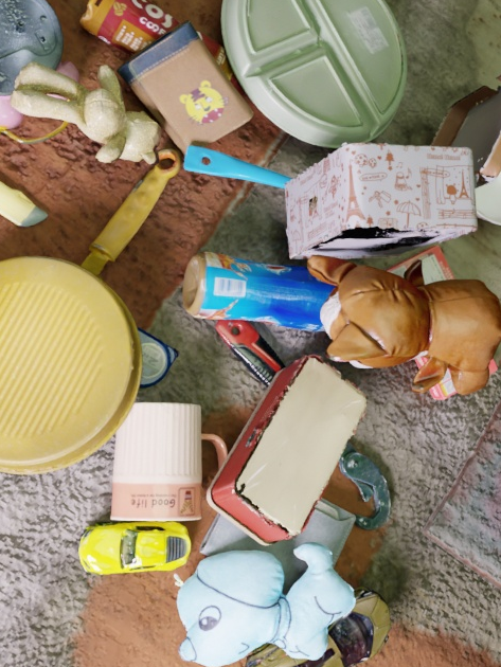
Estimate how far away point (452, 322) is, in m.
1.040
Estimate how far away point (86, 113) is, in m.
0.888
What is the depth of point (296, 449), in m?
0.882
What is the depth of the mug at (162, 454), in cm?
91.6
